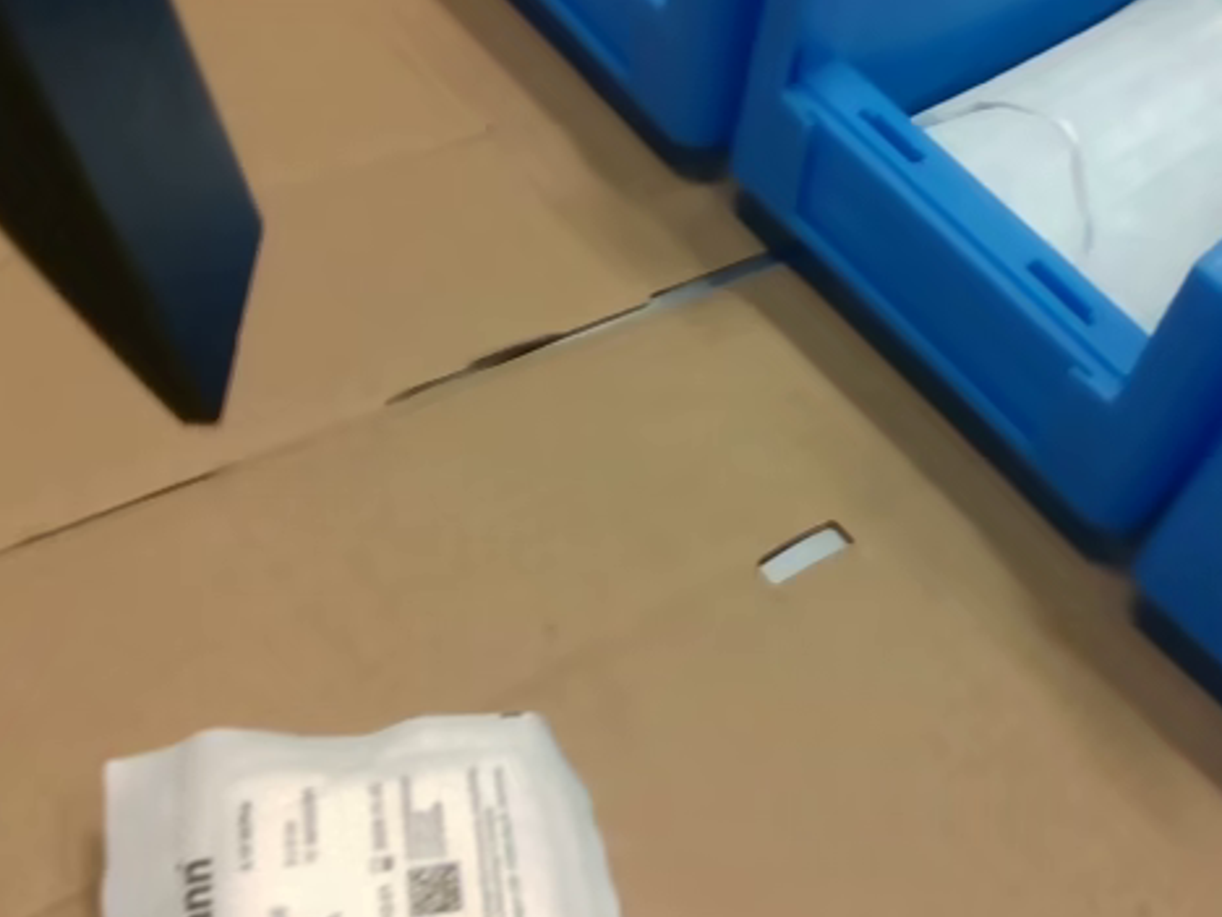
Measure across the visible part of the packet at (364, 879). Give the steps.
Physical span ≈ 8.3 cm
Endpoints: (103, 879), (612, 879)
Span in pixels = 612 − 103 = 509 px
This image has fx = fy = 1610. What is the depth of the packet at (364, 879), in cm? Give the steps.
Depth = focal length × physical span ÷ span in pixels = 1610 × 8.3 ÷ 509 = 26.3 cm
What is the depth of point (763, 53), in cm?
40.5
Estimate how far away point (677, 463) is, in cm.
38.7
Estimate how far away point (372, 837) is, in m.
0.270
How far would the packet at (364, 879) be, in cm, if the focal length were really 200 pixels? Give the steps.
Depth = focal length × physical span ÷ span in pixels = 200 × 8.3 ÷ 509 = 3.3 cm
